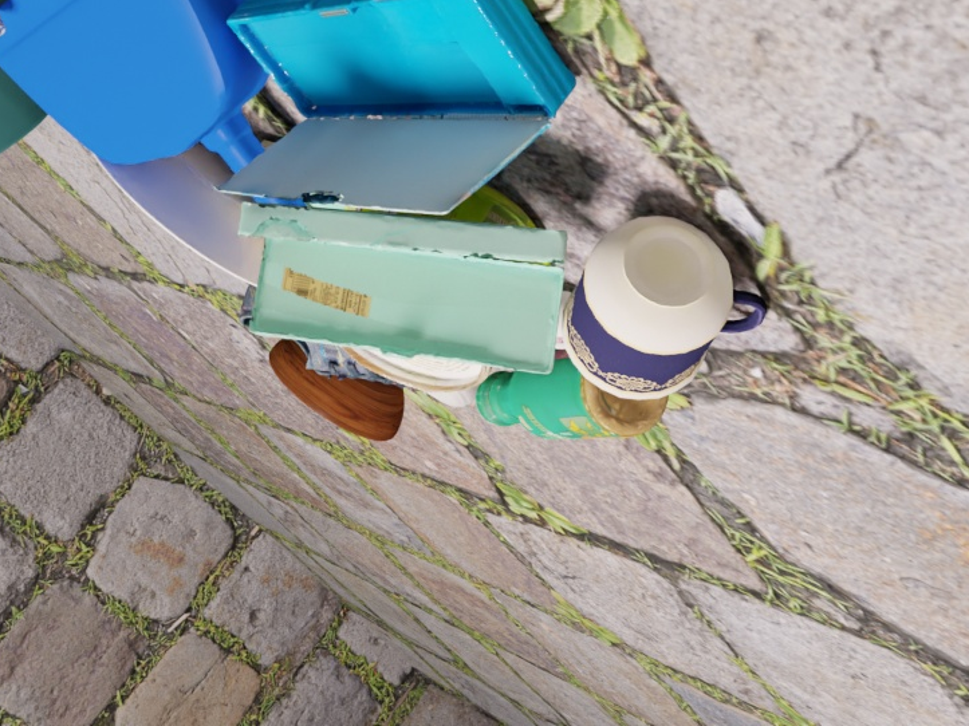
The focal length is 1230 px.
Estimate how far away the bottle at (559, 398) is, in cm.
91.9
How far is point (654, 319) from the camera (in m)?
0.645
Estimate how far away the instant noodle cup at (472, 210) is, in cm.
82.0
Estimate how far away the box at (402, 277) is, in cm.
71.7
